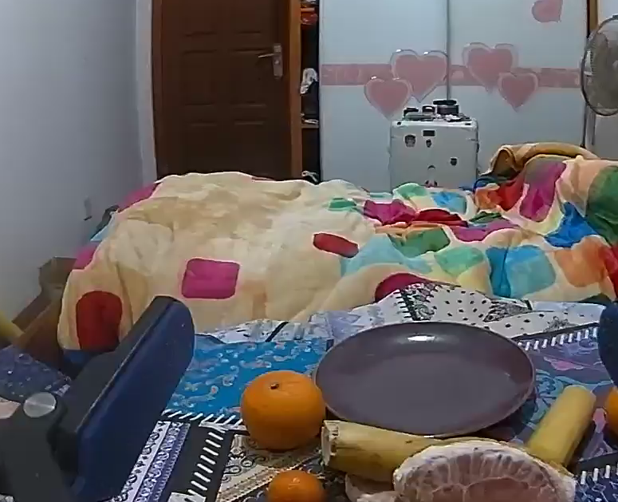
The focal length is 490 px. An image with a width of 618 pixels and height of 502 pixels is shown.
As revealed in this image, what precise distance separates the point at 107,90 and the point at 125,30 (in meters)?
0.44

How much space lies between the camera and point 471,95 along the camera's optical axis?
216.4 cm

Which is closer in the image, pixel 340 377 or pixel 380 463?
pixel 380 463

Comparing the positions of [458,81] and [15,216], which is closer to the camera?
[15,216]

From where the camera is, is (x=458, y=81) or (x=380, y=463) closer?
(x=380, y=463)

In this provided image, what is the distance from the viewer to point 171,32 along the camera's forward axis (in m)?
2.66

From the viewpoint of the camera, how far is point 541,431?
1.012ft

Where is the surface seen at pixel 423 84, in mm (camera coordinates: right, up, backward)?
(530, 779, -2171)

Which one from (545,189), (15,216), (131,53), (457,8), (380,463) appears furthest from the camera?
(131,53)

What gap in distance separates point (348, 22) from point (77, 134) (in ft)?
4.52

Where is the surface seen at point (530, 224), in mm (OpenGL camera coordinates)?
(496, 49, -1026)

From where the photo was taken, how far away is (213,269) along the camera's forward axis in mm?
792

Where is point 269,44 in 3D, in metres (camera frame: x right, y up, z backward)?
(-0.259, 1.175, -2.656)

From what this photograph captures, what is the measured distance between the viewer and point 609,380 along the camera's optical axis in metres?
0.39

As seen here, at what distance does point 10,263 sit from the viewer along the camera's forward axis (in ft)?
5.01

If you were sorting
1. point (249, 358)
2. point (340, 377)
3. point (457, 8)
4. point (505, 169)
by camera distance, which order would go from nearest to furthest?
point (340, 377) → point (249, 358) → point (505, 169) → point (457, 8)

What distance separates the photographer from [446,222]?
3.650 feet

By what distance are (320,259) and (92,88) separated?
190.7 centimetres

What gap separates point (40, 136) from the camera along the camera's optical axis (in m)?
1.71

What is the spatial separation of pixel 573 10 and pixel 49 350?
2.55m

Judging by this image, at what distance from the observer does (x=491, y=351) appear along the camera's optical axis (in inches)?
17.76

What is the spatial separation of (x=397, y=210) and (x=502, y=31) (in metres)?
1.46

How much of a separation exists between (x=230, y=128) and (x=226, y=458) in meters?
2.65
